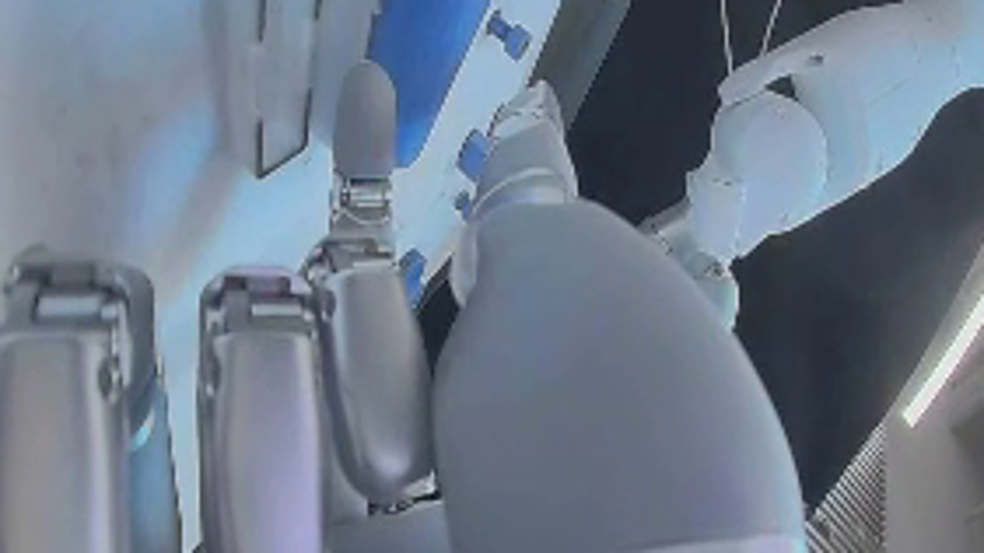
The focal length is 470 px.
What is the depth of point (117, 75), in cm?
8.2
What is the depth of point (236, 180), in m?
0.135
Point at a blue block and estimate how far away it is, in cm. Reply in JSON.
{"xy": [425, 26], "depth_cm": 11.8}
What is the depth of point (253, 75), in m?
0.105
